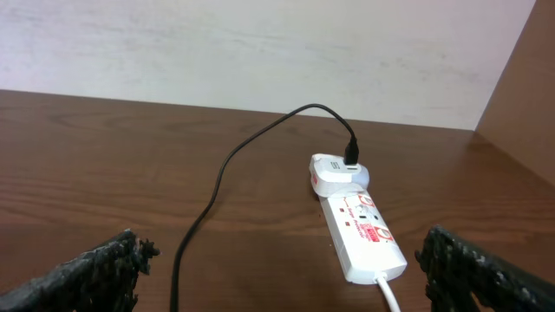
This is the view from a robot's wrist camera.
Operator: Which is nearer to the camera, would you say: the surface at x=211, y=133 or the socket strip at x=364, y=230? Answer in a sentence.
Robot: Looking at the surface at x=211, y=133 and the socket strip at x=364, y=230, the camera sits closer to the socket strip at x=364, y=230.
